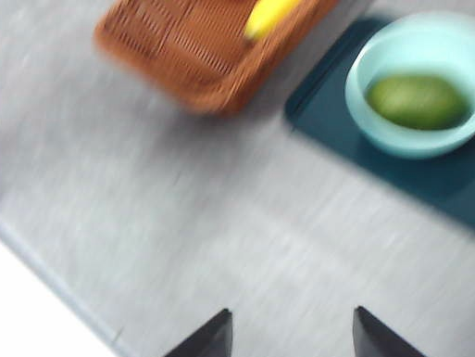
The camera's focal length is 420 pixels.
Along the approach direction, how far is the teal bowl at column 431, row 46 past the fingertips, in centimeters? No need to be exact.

The teal bowl at column 431, row 46: 29 centimetres.

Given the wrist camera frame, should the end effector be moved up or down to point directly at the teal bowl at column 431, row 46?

Up, as the camera sees it.

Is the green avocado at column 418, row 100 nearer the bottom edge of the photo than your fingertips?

No.

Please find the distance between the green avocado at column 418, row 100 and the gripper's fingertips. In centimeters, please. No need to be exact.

About 27 centimetres.

